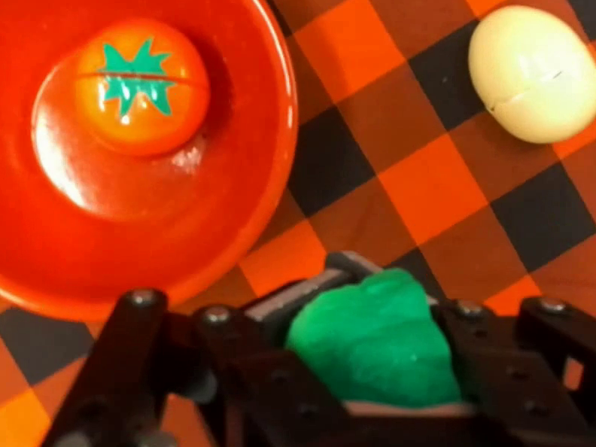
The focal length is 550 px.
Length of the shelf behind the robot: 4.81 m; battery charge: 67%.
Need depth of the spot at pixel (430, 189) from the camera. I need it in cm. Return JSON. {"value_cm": 27.8}
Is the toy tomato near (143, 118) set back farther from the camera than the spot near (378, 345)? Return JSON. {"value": true}
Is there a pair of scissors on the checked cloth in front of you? No, there are no scissors in view.
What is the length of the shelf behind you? The shelf behind me is 4.81 m long.
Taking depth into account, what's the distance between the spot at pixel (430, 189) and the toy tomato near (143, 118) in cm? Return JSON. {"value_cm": 14.2}
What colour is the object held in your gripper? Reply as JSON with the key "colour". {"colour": "green"}
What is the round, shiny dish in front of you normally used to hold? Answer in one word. Food
